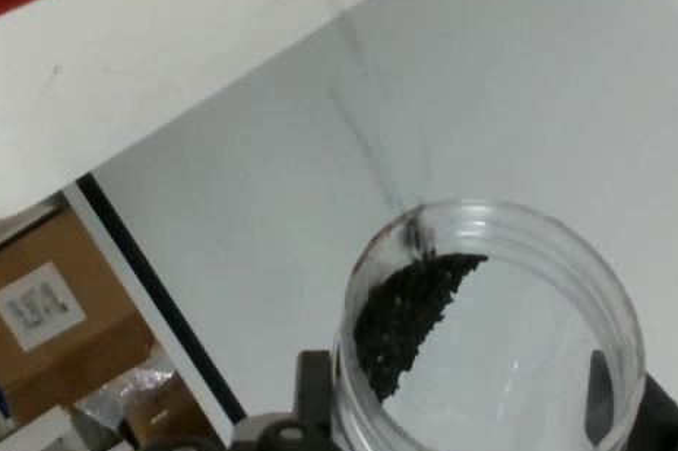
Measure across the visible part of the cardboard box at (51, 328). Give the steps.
Physical size ≈ 23.6 cm
Opposite edges: (3, 250), (91, 391)
Apparent size = sqrt((91 - 3)^2 + (391 - 250)^2) = 166 px
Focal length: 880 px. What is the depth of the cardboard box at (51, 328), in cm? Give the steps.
Depth = focal length * physical size / apparent size = 880 * 23.6 / 166 = 125.1 cm
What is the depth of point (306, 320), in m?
1.08
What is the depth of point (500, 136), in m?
0.97
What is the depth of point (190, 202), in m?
1.08
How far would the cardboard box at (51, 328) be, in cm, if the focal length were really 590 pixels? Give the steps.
Depth = focal length * physical size / apparent size = 590 * 23.6 / 166 = 83.9 cm
